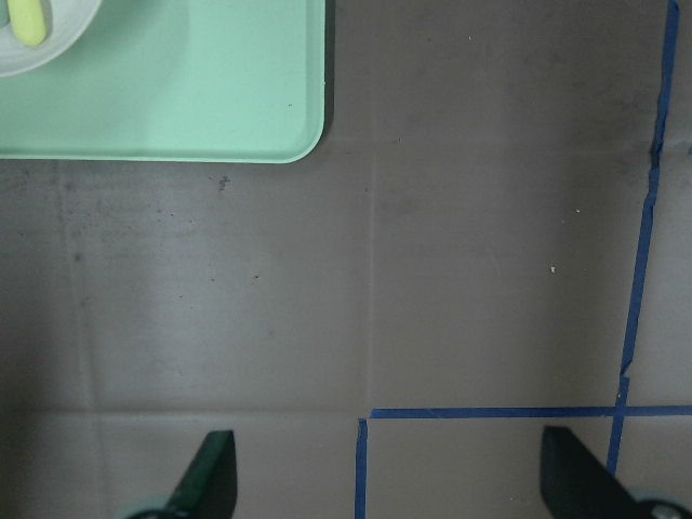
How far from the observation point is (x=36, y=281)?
424 millimetres

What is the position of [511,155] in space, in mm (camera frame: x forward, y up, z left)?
(410, 87, -134)

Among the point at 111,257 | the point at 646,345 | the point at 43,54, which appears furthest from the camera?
the point at 646,345

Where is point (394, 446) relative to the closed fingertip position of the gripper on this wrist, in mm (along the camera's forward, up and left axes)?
(312, -116, -32)

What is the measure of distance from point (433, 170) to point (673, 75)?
20.4cm

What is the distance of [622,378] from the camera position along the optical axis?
1.519ft

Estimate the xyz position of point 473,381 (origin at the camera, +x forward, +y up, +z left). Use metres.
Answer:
(0.459, -0.109, -0.115)

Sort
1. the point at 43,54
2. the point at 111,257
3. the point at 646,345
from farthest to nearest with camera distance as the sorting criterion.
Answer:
the point at 646,345
the point at 111,257
the point at 43,54

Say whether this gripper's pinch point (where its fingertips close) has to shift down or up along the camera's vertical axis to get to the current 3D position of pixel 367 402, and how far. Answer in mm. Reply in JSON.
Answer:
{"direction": "down", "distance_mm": 72}

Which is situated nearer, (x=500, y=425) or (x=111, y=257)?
(x=111, y=257)

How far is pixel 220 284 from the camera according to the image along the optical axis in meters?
0.429

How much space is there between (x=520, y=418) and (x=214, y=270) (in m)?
0.311

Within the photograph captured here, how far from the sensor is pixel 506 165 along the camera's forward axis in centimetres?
41.2

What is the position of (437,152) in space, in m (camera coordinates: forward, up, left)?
(0.407, 0.088, -0.073)

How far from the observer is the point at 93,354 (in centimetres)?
44.1

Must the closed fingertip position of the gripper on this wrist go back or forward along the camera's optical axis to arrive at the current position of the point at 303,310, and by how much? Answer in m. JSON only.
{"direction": "forward", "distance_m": 0.276}

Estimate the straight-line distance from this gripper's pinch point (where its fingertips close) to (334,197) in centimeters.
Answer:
27.7

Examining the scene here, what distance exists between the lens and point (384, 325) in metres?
0.443

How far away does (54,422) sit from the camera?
17.98 inches

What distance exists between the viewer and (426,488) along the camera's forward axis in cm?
48.5

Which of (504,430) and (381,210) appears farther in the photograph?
(504,430)

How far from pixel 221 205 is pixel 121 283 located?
0.110 meters

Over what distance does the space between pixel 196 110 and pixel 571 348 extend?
1.251 feet

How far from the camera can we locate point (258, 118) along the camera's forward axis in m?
0.395

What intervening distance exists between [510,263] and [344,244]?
0.474 ft

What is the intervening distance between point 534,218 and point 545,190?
25 mm

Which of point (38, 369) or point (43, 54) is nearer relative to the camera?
point (43, 54)
